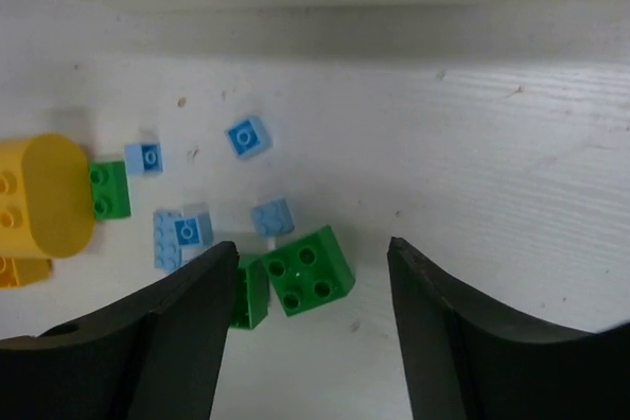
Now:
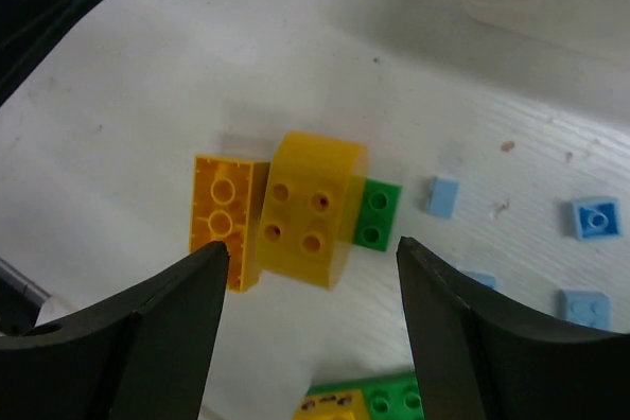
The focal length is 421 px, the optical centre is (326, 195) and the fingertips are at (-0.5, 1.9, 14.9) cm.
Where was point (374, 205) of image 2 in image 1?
[94, 181]
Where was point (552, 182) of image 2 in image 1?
[221, 120]
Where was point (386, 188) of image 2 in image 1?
[99, 165]
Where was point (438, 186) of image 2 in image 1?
[127, 150]
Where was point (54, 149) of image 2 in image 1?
out of view
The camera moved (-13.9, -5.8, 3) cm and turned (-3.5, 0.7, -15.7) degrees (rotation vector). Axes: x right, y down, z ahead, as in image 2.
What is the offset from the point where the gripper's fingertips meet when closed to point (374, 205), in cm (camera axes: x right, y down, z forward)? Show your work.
Match in image 1: (94, 181)
Lens distortion: small
With the camera's turn undone = (94, 181) rotated by (3.5, -0.7, 15.7) degrees = (101, 91)
Disparity in x = 101 - 374 = -273 px
Pixels from centre = 101 - 326 = -225 px
Depth = (focal length * move right - pixels from centre * move ahead) / disparity = (421 * (-13.9) - (-225) * 3) / (-273) = (-5851.9 - (-675)) / (-273) = -5176.9 / (-273) = 19.0 cm
Right of the camera = (x - centre x) * depth / focal length = (374 - 326) * 19.0 / 421 = 2.2 cm
Down from the camera = (y - centre y) * depth / focal length = (205 - 195) * 19.0 / 421 = 0.5 cm
From the fingertips = (right, down, depth) - fingertips = (2.2, 0.5, 19.0) - (-0.5, 1.9, 14.9) = (2.7, -1.4, 4.1) cm
Is that point where the fingertips would close? no
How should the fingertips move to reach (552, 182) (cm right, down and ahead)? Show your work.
Match in image 1: (221, 120)
Lens distortion: small
With the camera's turn undone = (221, 120) rotated by (3.5, -0.7, 15.7) degrees = (242, 66)
Disparity in x = 242 - 552 = -310 px
Pixels from centre = 242 - 326 = -84 px
Depth = (focal length * move right - pixels from centre * move ahead) / disparity = (421 * (-13.9) - (-84) * 3) / (-310) = (-5851.9 - (-252)) / (-310) = -5599.9 / (-310) = 18.1 cm
Right of the camera = (x - centre x) * depth / focal length = (552 - 326) * 18.1 / 421 = 9.7 cm
Down from the camera = (y - centre y) * depth / focal length = (182 - 195) * 18.1 / 421 = -0.6 cm
From the fingertips = (right, down, depth) - fingertips = (9.7, -0.6, 18.1) - (-0.5, 1.9, 14.9) = (10.2, -2.5, 3.2) cm
Is that point where the fingertips would close? no
